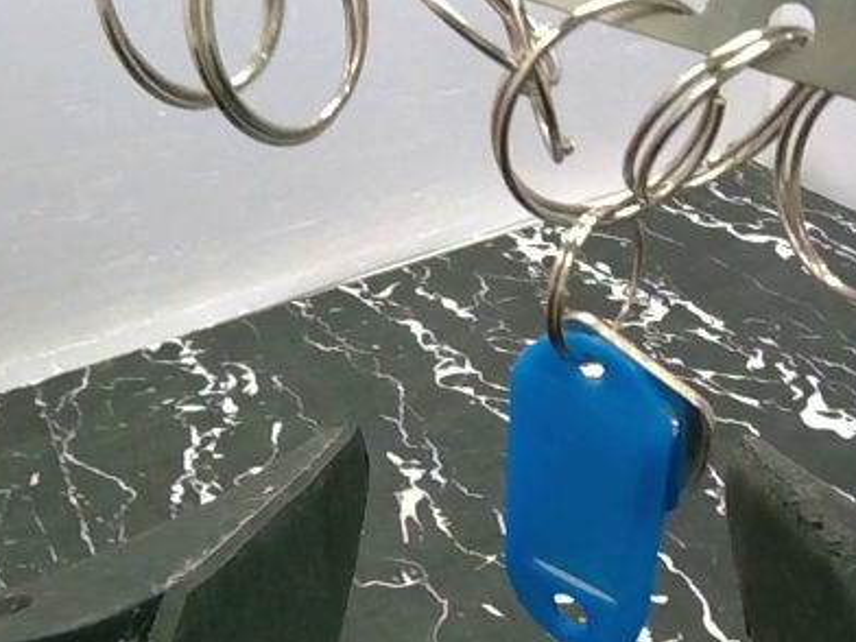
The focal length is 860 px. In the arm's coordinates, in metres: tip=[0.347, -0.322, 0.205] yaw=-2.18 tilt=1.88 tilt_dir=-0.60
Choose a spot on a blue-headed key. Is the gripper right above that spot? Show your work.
Blue-headed key: at (608, 431)
Spot straight below the gripper: below the image
Offset right in the image: about 0.008 m
Offset up in the image: about -0.037 m (as if seen from straight overhead; perspective puts the point's pixel above the landing spot)
Image right, in the arm's axes = (cos(yaw), sin(yaw)) = (cos(-2.18), sin(-2.18)) = (-0.572, -0.820)
Image up, in the arm's axes = (-sin(yaw), cos(yaw)) = (0.820, -0.572)
Move = offset right * image right + offset up * image up = 0.008 * (-0.572, -0.820) + (-0.037) * (0.820, -0.572) = (-0.035, 0.015) m
New position = tip + move = (0.347, -0.322) + (-0.035, 0.015) = (0.312, -0.307) m
Distance to move = sqrt((-0.035)^2 + 0.015^2) = 0.038 m
Lined up (within 0.02 m)? 0.038 >= 0.02, so no
